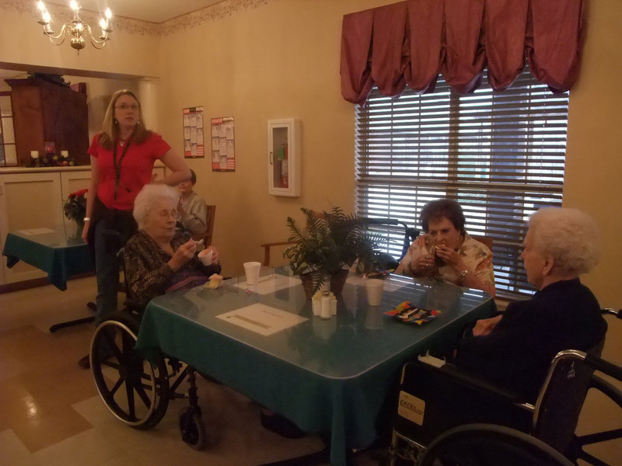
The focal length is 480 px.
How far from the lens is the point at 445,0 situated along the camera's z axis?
115 inches

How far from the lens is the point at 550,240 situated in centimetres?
142

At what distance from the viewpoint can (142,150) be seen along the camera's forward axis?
9.22 feet

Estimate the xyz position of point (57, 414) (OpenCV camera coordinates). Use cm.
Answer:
(-129, 92, 245)

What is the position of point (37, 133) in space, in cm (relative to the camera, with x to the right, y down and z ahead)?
(-308, -112, 540)

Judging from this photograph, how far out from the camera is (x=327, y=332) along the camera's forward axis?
5.10ft

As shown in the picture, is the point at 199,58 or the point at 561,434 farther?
the point at 199,58

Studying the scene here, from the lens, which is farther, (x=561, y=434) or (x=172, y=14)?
(x=172, y=14)

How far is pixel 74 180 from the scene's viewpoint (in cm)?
488

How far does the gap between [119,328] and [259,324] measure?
33.6 inches

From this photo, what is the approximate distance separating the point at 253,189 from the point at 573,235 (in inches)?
133

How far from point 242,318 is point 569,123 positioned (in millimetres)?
2123

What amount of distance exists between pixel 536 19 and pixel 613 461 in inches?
86.3

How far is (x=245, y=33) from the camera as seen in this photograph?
4.30m

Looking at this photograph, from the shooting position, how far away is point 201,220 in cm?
387

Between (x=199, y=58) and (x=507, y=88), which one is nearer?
(x=507, y=88)

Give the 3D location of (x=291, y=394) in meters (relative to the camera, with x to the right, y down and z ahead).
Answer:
(-0.05, 0.45, 1.32)

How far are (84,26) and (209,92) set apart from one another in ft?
3.99

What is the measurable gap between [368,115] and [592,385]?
2.56 meters

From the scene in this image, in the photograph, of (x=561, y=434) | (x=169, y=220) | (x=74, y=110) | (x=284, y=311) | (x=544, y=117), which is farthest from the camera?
(x=74, y=110)

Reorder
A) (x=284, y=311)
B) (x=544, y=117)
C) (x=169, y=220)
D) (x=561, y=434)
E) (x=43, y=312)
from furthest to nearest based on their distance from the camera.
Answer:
(x=43, y=312)
(x=544, y=117)
(x=169, y=220)
(x=284, y=311)
(x=561, y=434)

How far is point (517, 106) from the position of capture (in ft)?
9.36

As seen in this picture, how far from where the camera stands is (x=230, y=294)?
1975 mm
